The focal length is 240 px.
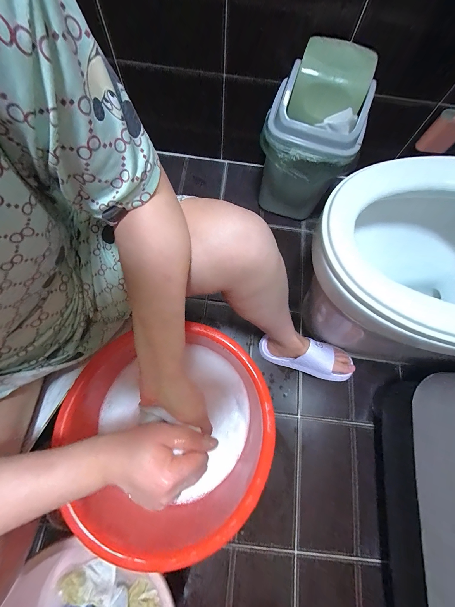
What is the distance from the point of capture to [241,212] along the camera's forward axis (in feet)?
1.12

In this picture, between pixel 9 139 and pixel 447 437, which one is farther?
pixel 447 437

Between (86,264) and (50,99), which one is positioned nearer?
(50,99)

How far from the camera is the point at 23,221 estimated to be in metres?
0.23

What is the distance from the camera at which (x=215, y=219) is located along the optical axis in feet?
1.11

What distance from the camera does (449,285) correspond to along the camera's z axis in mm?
610

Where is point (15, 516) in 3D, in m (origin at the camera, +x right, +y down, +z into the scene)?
(-0.196, 0.197, 0.225)

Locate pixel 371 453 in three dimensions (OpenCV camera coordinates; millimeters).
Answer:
(392, 409, 663)

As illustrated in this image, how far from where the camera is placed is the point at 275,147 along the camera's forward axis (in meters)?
0.62

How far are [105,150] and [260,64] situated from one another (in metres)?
0.79

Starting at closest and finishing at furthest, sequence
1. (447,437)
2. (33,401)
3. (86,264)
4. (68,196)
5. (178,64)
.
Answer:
1. (68,196)
2. (86,264)
3. (33,401)
4. (447,437)
5. (178,64)

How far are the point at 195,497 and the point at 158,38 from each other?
3.927 feet

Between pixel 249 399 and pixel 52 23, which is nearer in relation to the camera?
pixel 52 23

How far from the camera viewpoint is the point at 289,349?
64.6 centimetres

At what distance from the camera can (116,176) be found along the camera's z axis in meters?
0.24

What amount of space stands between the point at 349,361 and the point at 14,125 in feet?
2.33

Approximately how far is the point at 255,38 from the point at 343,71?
296 mm

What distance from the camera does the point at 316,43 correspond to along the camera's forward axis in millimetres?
572

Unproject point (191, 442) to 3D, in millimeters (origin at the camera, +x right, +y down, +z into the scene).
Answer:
(-40, 156, 273)

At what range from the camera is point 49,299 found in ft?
1.19

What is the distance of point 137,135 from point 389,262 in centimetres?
65.1

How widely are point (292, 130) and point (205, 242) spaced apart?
1.525ft

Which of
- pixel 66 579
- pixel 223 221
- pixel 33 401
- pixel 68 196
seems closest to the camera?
pixel 68 196
